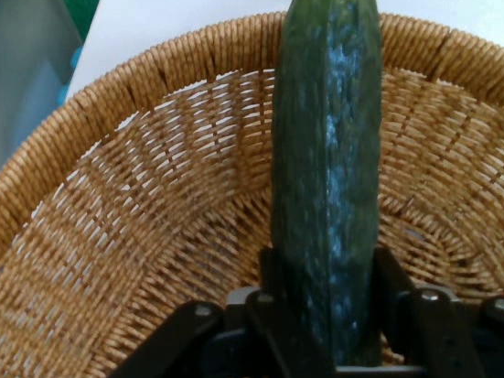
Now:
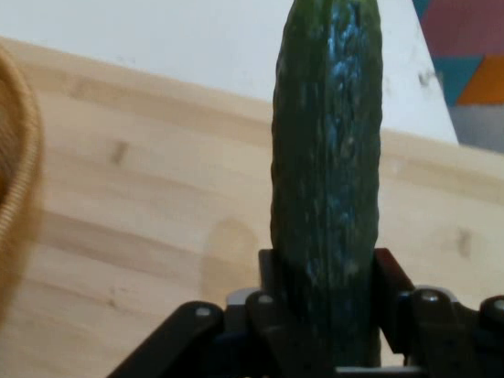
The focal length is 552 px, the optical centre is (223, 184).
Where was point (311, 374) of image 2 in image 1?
on the gripper
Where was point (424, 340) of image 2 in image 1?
on the gripper
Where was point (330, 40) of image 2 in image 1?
moved
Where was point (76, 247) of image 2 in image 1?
out of view
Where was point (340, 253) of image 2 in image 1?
moved
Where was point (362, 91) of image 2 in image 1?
moved
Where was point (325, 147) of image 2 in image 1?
moved
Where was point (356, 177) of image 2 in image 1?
moved
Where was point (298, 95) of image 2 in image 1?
moved
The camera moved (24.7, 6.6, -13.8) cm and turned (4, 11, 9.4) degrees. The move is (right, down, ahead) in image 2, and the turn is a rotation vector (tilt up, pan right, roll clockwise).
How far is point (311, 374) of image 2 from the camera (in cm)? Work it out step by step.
In image 1: it moves with the camera, so can't triangulate
Estimated depth ≈ 10.1 cm
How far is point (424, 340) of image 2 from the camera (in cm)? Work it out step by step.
In image 1: it moves with the camera, so can't triangulate
Estimated depth ≈ 11.2 cm
